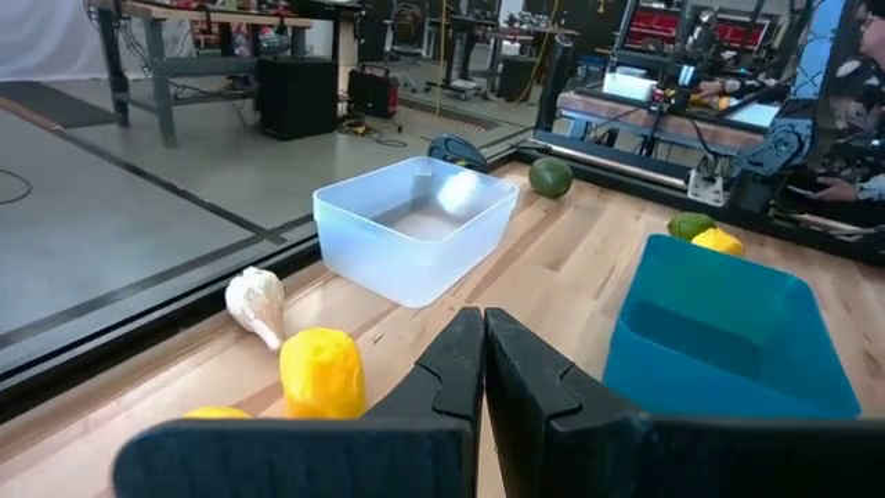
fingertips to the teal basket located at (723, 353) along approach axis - 0.225 m
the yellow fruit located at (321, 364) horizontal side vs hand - Left
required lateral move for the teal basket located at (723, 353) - Right
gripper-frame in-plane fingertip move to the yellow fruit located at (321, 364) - 0.077 m left, then 0.083 m down
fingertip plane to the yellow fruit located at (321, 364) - 0.108 m
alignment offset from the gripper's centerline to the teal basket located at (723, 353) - 0.222 m right, then 0.150 m down
